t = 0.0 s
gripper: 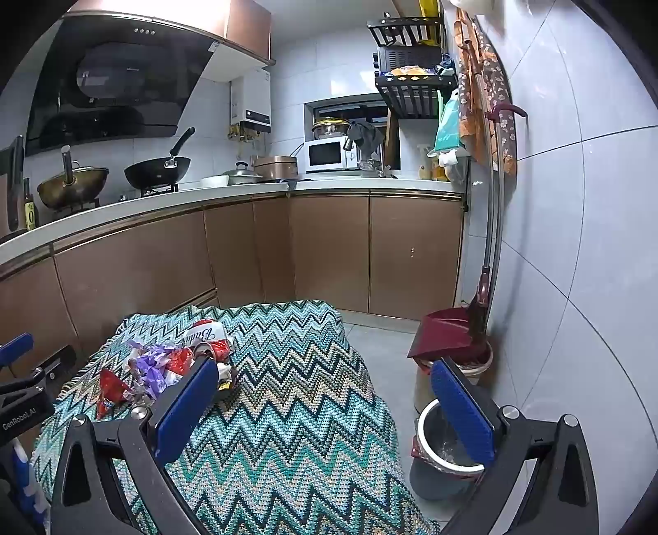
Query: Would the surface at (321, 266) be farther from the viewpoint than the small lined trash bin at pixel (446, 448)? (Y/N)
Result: Y.
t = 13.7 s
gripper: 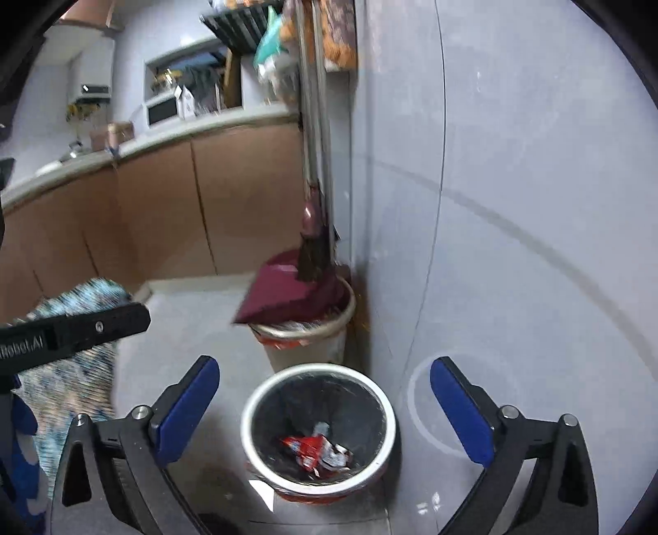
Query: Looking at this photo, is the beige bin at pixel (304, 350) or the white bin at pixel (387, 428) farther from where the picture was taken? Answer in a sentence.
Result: Checking the beige bin at pixel (304, 350) against the white bin at pixel (387, 428), the farther from the camera turns out to be the beige bin.
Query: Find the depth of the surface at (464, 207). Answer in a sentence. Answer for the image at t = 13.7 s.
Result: The camera sees the surface at (464, 207) at a depth of 18.0 cm.
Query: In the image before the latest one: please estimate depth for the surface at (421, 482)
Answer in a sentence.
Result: The surface at (421, 482) is at a depth of 51.1 cm.
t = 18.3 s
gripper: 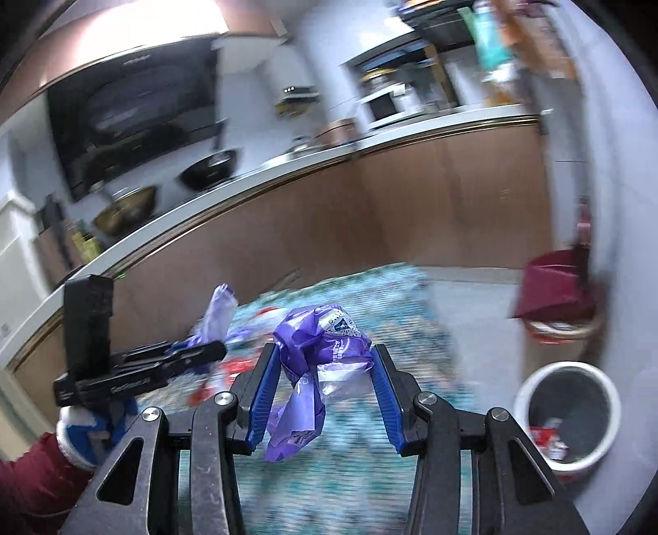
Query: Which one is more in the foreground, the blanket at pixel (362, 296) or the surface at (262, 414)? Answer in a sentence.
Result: Weighing the blanket at pixel (362, 296) against the surface at (262, 414) for camera distance, the nearer is the surface at (262, 414).
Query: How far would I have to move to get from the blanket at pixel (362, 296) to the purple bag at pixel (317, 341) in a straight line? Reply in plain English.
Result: Straight-line distance, the blanket at pixel (362, 296) to the purple bag at pixel (317, 341): 39.1 cm.
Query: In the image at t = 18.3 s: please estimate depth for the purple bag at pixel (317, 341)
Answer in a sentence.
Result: The purple bag at pixel (317, 341) lies at roughly 11.8 cm from the camera.
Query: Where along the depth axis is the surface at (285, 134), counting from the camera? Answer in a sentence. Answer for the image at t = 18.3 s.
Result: Along the camera's viewing axis, the surface at (285, 134) is 150.4 cm out.
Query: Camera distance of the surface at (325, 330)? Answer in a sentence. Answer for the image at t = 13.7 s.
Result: The picture puts the surface at (325, 330) at a depth of 53.4 cm.
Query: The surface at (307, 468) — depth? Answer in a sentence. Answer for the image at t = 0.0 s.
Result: The surface at (307, 468) is at a depth of 24.4 cm.
